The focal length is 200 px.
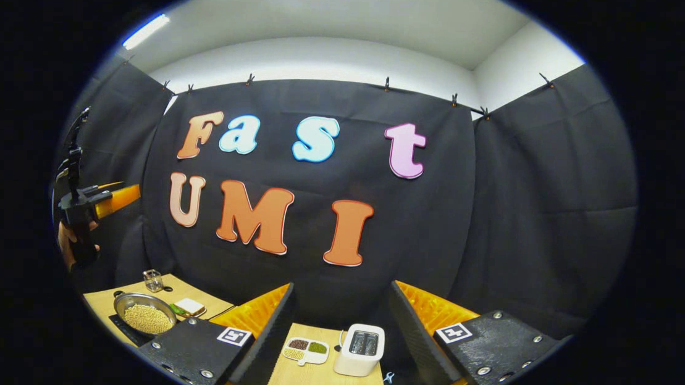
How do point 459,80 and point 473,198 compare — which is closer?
point 473,198

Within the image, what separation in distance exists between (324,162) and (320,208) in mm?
237

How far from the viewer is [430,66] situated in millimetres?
1683

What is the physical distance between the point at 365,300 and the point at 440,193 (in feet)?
2.26

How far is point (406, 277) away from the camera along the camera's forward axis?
0.81 metres

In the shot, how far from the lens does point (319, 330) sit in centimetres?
70.2

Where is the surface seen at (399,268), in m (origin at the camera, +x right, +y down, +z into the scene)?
(0.265, 0.399, 0.829)

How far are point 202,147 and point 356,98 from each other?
973 mm

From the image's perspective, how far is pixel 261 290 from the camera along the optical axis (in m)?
0.83

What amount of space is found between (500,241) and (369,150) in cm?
77.8

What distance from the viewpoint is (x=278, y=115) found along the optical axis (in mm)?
982

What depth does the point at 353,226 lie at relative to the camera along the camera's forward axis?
34.14 inches

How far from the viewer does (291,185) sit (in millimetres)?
876

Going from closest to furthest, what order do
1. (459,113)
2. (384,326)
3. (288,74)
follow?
1. (384,326)
2. (459,113)
3. (288,74)

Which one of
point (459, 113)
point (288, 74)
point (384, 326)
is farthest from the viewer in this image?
point (288, 74)

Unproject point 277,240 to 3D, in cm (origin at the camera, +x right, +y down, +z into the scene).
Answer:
(-30.1, 24.8, 85.0)

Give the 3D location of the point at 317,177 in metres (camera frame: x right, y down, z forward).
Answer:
(-0.113, -0.077, 0.880)

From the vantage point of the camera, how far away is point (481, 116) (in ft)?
3.24

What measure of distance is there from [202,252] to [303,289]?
0.61m

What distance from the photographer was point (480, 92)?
5.607 ft

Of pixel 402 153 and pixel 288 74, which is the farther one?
pixel 288 74

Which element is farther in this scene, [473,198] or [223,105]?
[223,105]

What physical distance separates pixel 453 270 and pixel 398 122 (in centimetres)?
89.2
